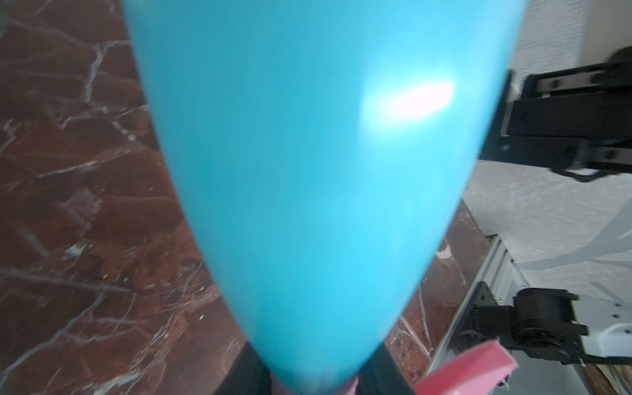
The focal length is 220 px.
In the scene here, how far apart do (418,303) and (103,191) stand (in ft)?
1.519

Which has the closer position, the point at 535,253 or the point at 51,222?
the point at 51,222

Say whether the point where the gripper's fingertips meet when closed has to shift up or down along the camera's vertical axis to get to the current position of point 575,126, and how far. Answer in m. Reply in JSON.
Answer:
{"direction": "up", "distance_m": 0.096}

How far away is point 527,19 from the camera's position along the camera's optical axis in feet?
1.546

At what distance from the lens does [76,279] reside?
190 mm

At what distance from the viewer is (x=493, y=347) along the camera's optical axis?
0.292 ft

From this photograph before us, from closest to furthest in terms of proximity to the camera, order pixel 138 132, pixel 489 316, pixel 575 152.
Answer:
1. pixel 575 152
2. pixel 138 132
3. pixel 489 316

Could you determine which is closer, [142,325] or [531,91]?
[531,91]

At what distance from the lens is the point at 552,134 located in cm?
16.4

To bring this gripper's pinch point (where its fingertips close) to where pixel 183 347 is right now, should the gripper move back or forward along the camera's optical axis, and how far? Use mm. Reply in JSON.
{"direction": "forward", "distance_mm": 115}

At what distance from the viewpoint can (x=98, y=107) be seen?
0.806 feet

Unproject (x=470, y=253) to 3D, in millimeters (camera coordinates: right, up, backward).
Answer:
(381, -132, -540)

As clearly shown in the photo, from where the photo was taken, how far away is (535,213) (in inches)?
22.87

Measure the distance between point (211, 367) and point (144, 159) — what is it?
219 mm

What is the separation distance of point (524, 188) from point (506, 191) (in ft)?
0.117

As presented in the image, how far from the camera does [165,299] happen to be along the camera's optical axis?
8.50 inches

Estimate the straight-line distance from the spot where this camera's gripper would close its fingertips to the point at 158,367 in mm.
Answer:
195

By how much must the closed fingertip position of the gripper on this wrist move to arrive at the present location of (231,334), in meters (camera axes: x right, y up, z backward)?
(-0.088, -0.086, -0.138)

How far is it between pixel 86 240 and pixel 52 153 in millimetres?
88

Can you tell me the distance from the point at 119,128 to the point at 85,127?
0.091 ft

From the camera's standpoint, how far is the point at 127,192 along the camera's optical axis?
0.758 ft

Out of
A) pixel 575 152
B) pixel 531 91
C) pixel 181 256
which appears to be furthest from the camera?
pixel 181 256

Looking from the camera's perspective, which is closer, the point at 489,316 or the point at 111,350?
the point at 111,350

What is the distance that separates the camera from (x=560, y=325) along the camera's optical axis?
1.056 ft

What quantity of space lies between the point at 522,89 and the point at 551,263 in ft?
2.159

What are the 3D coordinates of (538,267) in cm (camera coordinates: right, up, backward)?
(61.7, -18.4, -60.8)

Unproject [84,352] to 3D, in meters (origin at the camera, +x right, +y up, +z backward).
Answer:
(-0.186, -0.118, -0.178)
